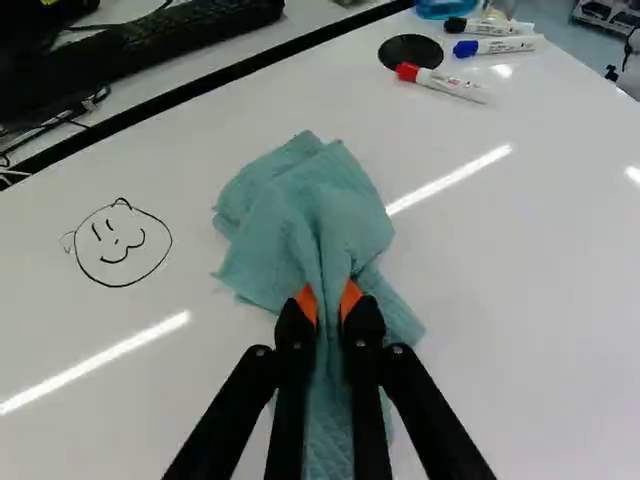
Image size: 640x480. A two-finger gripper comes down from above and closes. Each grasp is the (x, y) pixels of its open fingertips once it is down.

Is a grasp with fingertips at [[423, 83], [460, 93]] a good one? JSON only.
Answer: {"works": false, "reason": "too_narrow"}

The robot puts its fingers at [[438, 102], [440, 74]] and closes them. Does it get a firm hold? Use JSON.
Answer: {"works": true}

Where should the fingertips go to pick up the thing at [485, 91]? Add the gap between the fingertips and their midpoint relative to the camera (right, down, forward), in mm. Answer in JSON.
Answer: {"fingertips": [[426, 100], [449, 73]], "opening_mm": 62, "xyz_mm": [139, -207, 301]}

